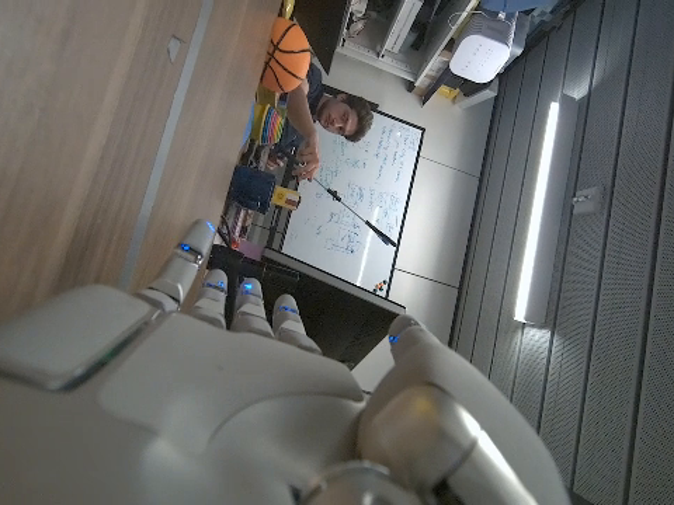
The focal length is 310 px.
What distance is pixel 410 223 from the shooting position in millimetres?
2496

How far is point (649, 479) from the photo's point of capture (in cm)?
115.0

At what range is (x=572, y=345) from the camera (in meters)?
1.543

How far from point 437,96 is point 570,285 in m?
1.695

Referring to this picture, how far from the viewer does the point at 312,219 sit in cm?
207.6

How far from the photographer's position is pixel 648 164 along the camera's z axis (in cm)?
142.7

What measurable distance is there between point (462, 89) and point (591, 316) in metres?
1.817

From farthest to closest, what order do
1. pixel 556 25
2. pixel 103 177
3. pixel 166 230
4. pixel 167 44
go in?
pixel 556 25 → pixel 166 230 → pixel 167 44 → pixel 103 177

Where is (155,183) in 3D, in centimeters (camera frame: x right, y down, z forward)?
(-14.9, -5.2, 25.0)

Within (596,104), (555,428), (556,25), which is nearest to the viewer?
(555,428)

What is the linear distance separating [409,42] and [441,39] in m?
0.408

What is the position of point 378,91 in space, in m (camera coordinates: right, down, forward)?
(0.323, -1.176, 2.513)

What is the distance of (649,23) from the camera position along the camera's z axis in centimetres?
158.7

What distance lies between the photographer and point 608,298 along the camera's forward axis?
1.438 metres

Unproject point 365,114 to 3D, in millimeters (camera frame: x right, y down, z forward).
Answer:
(142, -644, 1593)

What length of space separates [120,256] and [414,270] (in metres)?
2.383

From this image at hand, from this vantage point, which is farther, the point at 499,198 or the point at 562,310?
the point at 499,198

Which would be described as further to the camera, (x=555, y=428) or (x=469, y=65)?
(x=469, y=65)

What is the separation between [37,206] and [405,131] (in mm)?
2331

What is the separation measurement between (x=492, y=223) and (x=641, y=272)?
1.033 metres

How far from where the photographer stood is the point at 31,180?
0.133 metres

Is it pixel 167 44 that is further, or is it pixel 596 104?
pixel 596 104

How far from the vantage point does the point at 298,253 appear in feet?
6.700
